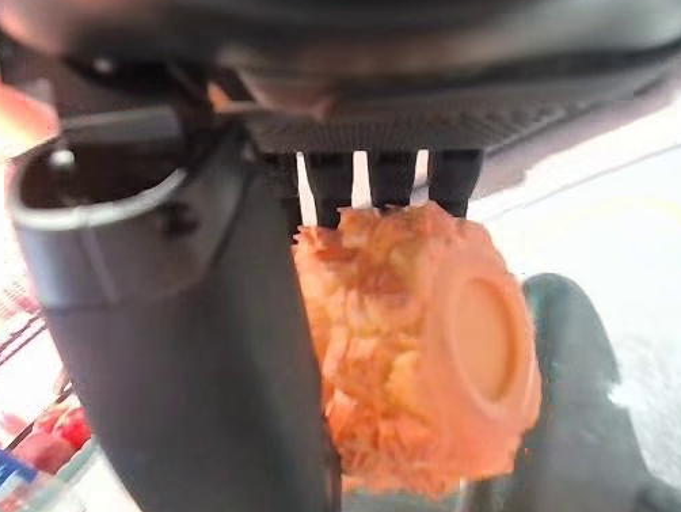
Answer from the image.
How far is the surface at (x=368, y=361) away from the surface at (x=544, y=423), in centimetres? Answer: Straight line: 11.9 centimetres.
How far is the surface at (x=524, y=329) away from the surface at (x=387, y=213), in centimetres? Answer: Straight line: 4.8 centimetres.
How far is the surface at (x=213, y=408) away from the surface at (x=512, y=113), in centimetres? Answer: Straight line: 6.1 centimetres.
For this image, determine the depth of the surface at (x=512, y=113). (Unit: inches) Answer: Around 2.4 inches.
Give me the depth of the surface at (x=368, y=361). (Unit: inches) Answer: 3.6 inches, roughly.
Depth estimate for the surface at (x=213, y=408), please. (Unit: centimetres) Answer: The surface at (x=213, y=408) sits about 5.7 centimetres away.
